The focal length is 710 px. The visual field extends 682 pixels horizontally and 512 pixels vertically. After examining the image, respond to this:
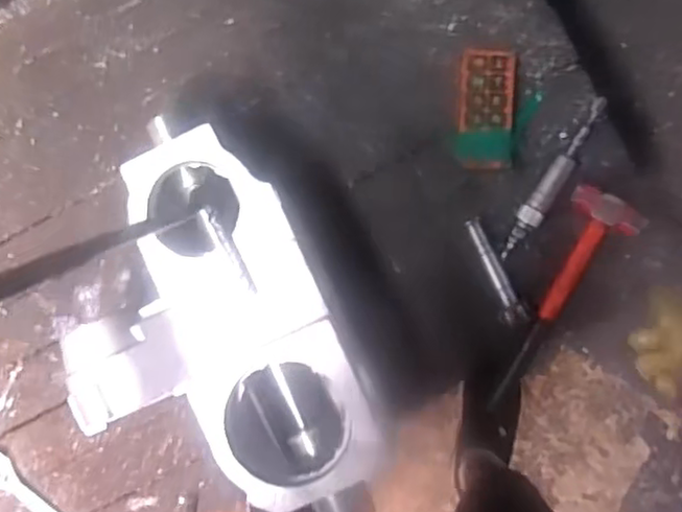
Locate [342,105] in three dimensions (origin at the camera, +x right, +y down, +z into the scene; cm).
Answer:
(0.1, -21.0, 98.1)

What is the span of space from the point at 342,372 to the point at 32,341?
1.648 feet

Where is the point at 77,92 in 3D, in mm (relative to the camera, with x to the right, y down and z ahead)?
(-386, -240, 1035)

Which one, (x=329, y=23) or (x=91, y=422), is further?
(x=329, y=23)

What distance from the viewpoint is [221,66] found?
1.004 m

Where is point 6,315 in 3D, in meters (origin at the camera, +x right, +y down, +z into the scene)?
(-0.491, 0.087, 1.038)

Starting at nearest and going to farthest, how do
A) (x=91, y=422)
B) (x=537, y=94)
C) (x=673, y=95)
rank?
(x=91, y=422) < (x=537, y=94) < (x=673, y=95)

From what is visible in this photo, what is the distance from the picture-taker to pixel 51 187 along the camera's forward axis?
102.3cm

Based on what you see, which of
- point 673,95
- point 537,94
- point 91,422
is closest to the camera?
point 91,422

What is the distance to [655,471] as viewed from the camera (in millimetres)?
1246

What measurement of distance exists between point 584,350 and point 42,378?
2.962 ft

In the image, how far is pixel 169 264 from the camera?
2.847ft

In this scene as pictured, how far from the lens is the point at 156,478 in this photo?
3.366ft

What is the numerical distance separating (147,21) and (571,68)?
0.601 m

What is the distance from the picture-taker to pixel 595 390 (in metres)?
1.262

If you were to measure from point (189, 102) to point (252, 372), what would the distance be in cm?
40.1

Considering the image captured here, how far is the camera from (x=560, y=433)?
1.270 meters

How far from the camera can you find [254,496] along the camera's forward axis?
0.831 metres

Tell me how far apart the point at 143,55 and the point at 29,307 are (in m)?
0.410

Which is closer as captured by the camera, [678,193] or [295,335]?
[295,335]

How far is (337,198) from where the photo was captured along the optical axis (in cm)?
99.2

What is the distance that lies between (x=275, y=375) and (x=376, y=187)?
0.297 meters

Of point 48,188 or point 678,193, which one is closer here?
point 48,188
